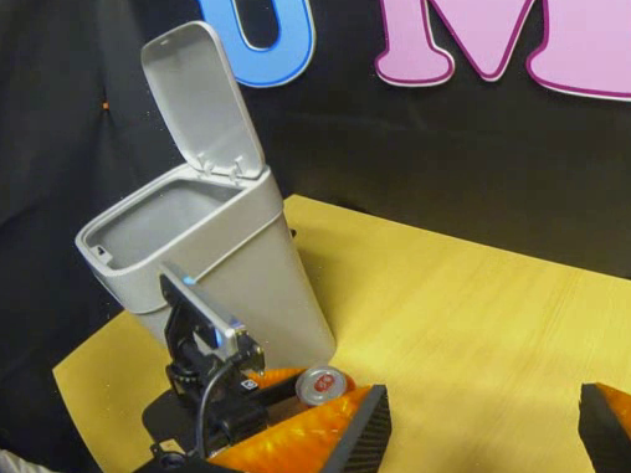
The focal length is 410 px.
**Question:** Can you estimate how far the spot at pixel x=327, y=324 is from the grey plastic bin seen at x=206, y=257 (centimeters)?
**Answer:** 22.8

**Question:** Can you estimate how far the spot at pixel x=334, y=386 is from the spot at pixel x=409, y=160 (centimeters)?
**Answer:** 36.9

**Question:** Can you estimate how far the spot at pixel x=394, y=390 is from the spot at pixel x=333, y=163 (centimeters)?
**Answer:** 43.8

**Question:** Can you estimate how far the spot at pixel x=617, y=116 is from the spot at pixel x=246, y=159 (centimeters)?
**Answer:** 37.7

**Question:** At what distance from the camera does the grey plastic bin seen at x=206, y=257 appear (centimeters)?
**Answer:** 34.8

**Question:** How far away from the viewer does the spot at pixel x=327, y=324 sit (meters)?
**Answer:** 0.515

